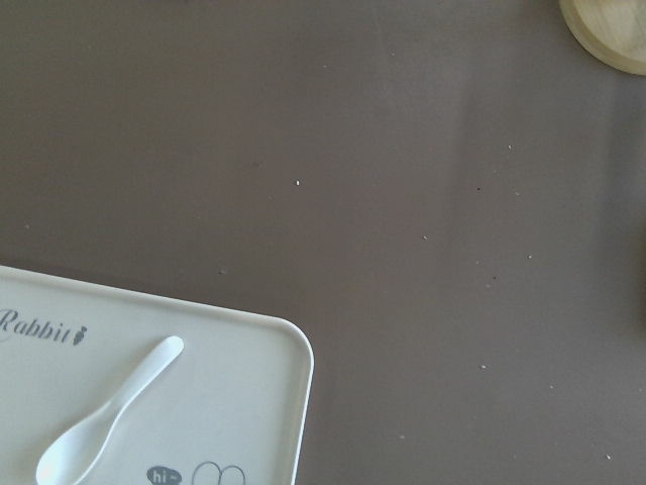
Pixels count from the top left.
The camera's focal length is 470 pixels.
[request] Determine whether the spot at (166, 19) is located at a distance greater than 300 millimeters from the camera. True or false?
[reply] true
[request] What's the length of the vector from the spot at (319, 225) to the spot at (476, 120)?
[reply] 15.8 centimeters or so.
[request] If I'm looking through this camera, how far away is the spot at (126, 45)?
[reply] Roughly 40.7 centimeters from the viewpoint.
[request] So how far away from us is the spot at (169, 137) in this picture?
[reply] I'd estimate 39.9 centimeters.
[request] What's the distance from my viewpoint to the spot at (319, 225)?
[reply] Depth: 38.7 centimeters.
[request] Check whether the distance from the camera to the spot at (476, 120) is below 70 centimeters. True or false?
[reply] true
